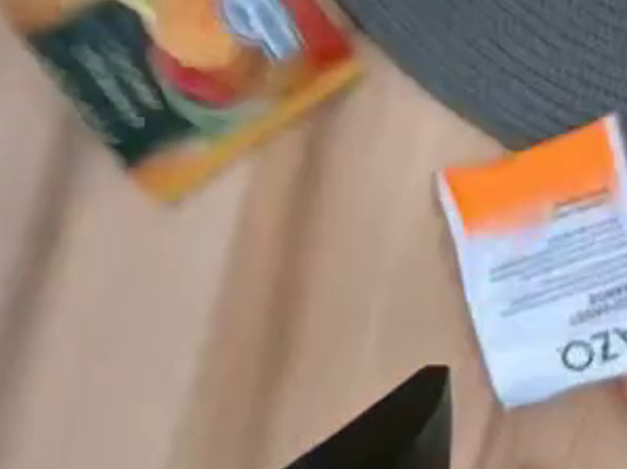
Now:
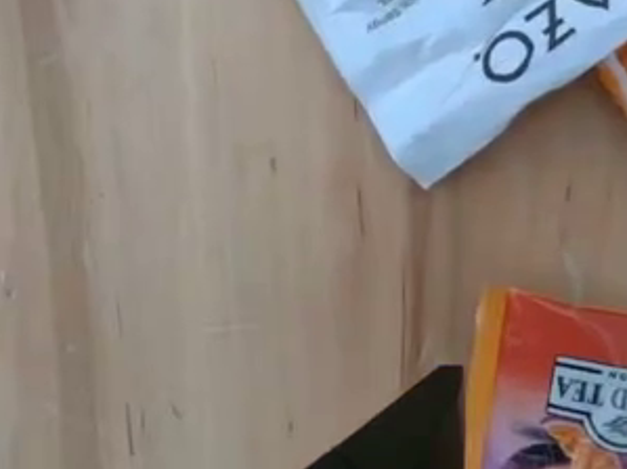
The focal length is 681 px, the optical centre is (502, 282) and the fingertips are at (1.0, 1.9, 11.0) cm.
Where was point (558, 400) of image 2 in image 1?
out of view
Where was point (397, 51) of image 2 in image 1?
[513, 332]
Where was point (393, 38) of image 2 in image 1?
[513, 324]
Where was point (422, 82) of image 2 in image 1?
[523, 354]
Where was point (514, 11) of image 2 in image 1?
[585, 331]
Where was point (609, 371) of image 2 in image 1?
out of view
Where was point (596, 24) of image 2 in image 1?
out of view
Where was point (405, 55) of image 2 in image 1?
[517, 335]
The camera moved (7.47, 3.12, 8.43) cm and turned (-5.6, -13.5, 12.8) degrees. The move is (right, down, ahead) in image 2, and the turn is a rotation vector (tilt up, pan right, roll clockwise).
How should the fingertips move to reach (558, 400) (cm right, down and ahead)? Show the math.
In image 1: out of view, so can't triangulate
Estimated depth ≈ 13.8 cm
Right of the camera = (x - centre x) * depth / focal length = (558 - 502) * 13.8 / 681 = 1.1 cm
Down from the camera = (y - centre y) * depth / focal length = (400 - 282) * 13.8 / 681 = 2.4 cm
From the fingertips = (right, down, depth) - fingertips = (1.1, 2.4, 13.8) - (1.0, 1.9, 11.0) = (0.1, 0.5, 2.8) cm
Would the fingertips close on that exact spot? no
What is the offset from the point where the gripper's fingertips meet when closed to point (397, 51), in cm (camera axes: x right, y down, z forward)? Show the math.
In image 1: (513, 332)
Lens distortion: small
Corrected for the turn = (513, 332) rotated by (5.6, 13.5, -12.8) degrees = (679, 244)
Disparity in x = 679 - 397 = 282 px
Pixels from centre = 679 - 502 = 177 px
Depth = (focal length * move right - pixels from centre * move ahead) / disparity = (681 * 7.47 - 177 * 8.43) / 282 = (5087.07 - 1492.11) / 282 = 3594.96 / 282 = 12.7 cm
Right of the camera = (x - centre x) * depth / focal length = (397 - 502) * 12.7 / 681 = -2.0 cm
Down from the camera = (y - centre y) * depth / focal length = (51 - 282) * 12.7 / 681 = -4.3 cm
From the fingertips = (right, down, depth) - fingertips = (-2.0, -4.3, 12.7) - (1.0, 1.9, 11.0) = (-3.0, -6.2, 1.7) cm
Would the fingertips close on that exact spot? no
